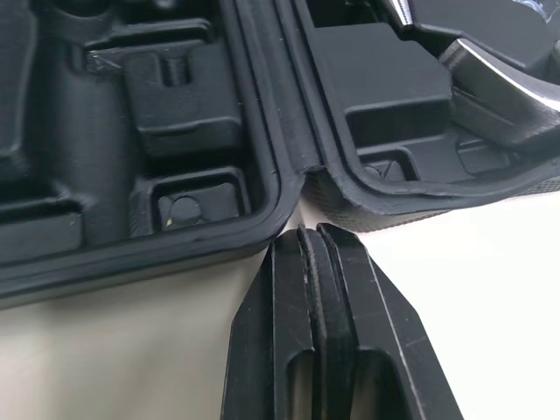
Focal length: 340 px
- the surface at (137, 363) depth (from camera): 9.1 cm
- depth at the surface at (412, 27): 11.6 cm
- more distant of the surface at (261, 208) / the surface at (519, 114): the surface at (519, 114)
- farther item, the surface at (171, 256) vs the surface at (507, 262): the surface at (507, 262)
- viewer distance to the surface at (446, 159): 10.9 cm
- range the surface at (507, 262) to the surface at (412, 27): 8.6 cm
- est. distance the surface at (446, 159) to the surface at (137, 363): 10.9 cm
